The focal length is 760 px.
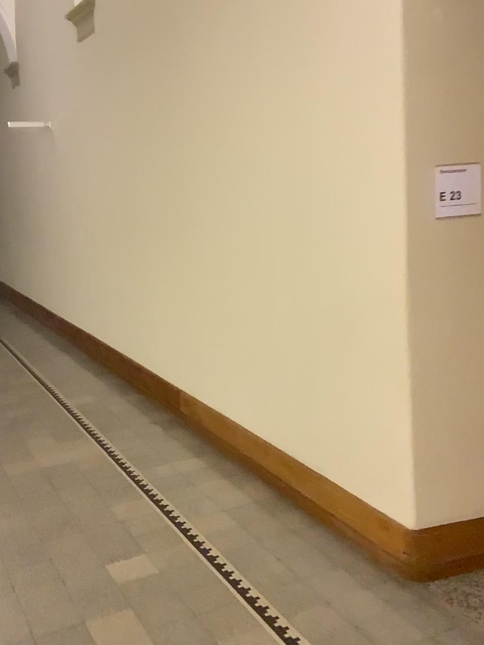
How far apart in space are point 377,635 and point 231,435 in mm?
1956

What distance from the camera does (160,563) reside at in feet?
11.6

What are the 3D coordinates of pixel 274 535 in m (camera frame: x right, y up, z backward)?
(0.16, -1.03, -3.74)

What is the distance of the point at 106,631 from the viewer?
3.03m

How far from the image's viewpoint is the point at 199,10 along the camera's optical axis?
4426 millimetres

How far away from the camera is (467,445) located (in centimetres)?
329

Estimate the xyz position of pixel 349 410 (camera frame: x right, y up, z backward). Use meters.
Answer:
(0.50, -0.41, -3.56)

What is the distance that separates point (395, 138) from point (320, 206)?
2.04 ft

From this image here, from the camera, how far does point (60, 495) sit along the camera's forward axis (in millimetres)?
4291

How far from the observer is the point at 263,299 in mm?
4178

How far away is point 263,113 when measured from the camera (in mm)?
3895

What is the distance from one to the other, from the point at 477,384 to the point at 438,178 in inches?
36.0

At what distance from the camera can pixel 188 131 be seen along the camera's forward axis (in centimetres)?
475

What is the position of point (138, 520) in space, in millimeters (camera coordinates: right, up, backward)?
(-529, -1014, -3951)

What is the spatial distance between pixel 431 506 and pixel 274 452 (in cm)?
119

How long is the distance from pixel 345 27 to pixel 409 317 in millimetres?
1252

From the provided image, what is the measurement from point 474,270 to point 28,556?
2428mm

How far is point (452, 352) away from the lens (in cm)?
318
